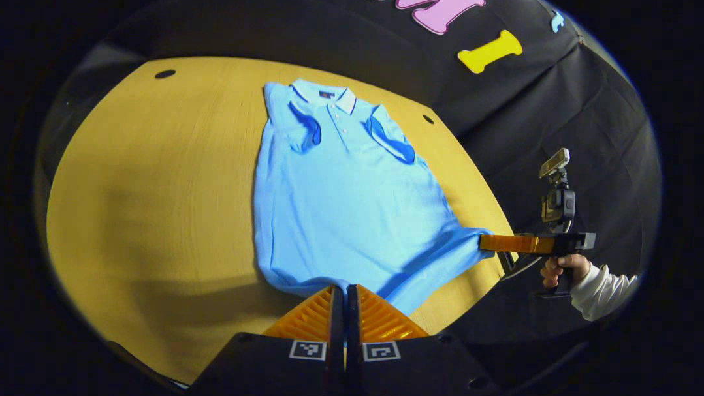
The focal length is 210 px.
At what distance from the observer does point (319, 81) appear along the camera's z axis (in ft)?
1.608

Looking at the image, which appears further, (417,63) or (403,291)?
(417,63)

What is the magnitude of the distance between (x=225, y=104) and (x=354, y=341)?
0.409 metres

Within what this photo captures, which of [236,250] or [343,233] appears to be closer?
[236,250]

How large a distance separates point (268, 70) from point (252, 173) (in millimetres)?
378

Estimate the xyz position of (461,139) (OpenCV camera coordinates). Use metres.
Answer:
(0.564, -0.339, 0.950)

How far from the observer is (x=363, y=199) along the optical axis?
1.025 feet

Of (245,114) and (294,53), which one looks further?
(294,53)

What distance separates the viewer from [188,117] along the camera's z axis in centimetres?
23.6

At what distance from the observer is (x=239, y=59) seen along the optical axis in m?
0.390

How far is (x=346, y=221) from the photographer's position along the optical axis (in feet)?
0.905

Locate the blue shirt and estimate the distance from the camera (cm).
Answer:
(341, 198), 29.5 cm

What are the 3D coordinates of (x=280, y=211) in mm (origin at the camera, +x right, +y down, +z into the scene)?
(-84, 18, 238)

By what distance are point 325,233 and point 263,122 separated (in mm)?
228

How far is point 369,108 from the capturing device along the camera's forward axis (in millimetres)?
505

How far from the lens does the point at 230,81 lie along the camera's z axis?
0.333 meters

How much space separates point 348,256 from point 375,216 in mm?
85

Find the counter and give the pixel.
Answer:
[145, 216]

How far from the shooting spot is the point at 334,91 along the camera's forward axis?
471 mm
